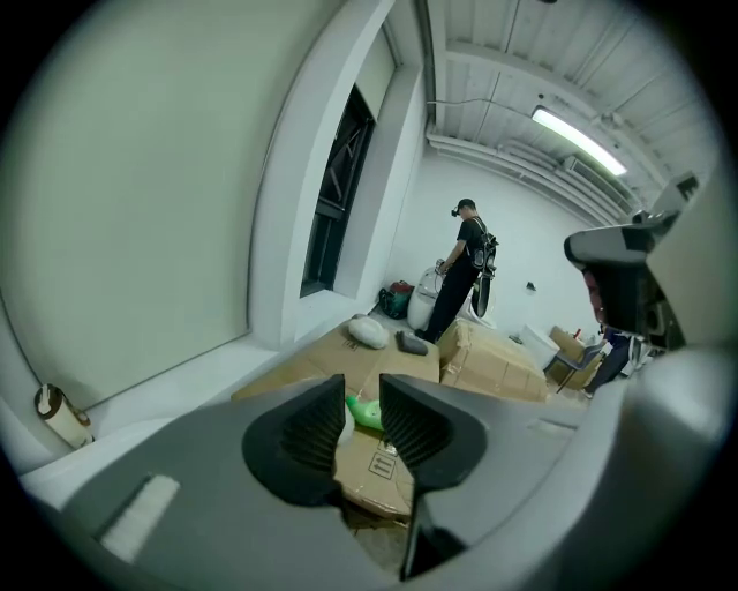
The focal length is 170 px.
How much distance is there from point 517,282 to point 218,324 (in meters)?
3.464

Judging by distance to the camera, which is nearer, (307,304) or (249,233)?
(249,233)

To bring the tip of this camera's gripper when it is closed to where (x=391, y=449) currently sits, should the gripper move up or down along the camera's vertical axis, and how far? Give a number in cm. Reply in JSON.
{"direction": "down", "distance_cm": 31.5}

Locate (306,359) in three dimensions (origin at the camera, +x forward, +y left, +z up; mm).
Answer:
(534, 192, -218)

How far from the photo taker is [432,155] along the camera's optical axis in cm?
220.4

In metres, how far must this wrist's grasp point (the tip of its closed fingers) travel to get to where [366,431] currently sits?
0.381

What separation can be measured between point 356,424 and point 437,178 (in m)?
3.053

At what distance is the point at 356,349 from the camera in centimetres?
65.9

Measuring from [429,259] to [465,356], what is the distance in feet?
7.091

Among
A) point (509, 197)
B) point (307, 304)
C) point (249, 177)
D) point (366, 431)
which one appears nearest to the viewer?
point (366, 431)

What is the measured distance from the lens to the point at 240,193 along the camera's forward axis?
45.0 centimetres

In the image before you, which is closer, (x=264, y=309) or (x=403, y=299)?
(x=264, y=309)

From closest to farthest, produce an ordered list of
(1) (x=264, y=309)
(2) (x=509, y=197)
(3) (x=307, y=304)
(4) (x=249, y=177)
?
1. (4) (x=249, y=177)
2. (1) (x=264, y=309)
3. (3) (x=307, y=304)
4. (2) (x=509, y=197)

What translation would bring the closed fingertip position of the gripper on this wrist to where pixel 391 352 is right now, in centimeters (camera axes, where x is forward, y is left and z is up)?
(58.2, -10.2, -19.2)

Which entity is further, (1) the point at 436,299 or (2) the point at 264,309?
(1) the point at 436,299

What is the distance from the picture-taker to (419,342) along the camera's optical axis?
2.571 feet

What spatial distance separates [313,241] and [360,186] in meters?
0.600

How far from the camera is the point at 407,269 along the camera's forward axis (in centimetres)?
272.5

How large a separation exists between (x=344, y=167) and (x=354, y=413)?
4.976 ft

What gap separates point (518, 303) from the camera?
230.8cm

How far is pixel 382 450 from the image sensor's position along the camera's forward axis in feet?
1.052

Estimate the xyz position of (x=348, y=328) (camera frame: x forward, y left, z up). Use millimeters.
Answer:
(772, 72, -159)

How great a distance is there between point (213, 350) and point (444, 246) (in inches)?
111.37

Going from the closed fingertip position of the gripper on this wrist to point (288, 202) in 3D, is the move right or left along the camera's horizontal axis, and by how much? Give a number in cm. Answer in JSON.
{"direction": "left", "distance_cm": 25.1}

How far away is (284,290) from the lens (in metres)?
0.578

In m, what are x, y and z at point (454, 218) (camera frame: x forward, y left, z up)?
(2.360, -1.369, 1.135)

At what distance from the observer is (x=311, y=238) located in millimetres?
1426
